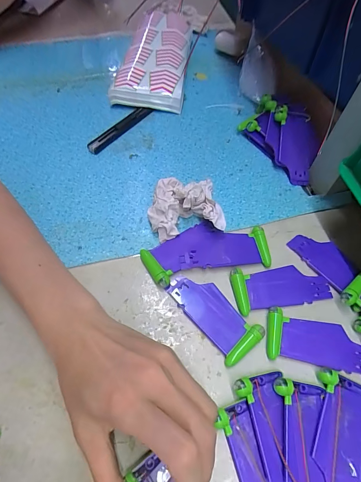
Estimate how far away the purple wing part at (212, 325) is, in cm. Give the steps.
Endpoints: (179, 278), (243, 357)
Real size ≈ 9.1 cm
Size in the image = √((243 − 179)² + (357 − 278)²) = 102 px
Focal length ≈ 290 px
Distance from the camera = focal length × real size ÷ size in the image = 290 × 9.1 ÷ 102 = 25.9 cm
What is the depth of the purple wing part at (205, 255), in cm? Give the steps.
Endpoints: (142, 263), (266, 239)
Real size ≈ 12.7 cm
Size in the image = √((266 − 142)² + (263 − 239)²) = 126 px
Distance from the camera = focal length × real size ÷ size in the image = 290 × 12.7 ÷ 126 = 29.2 cm
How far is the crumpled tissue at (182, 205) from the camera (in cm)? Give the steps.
Endpoints: (147, 214), (224, 215)
Real size ≈ 8.0 cm
Size in the image = √((224 − 147)² + (215 − 214)²) = 77 px
Distance from the camera = focal length × real size ÷ size in the image = 290 × 8.0 ÷ 77 = 30.1 cm
